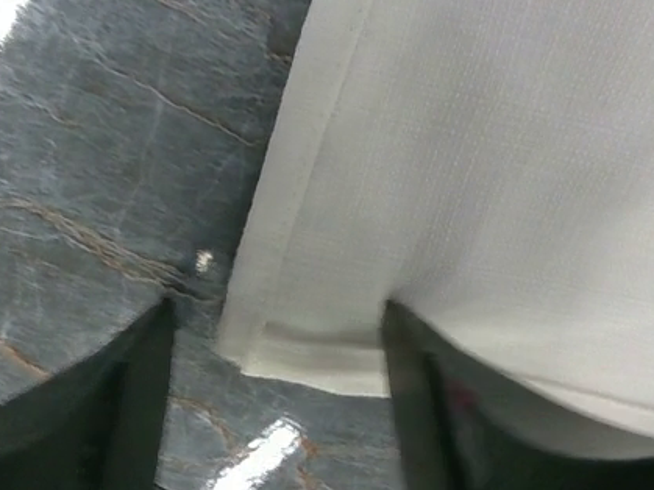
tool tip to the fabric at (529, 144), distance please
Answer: 7.0 cm
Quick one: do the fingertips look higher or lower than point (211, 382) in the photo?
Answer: higher
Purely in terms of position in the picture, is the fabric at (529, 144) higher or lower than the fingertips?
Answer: higher
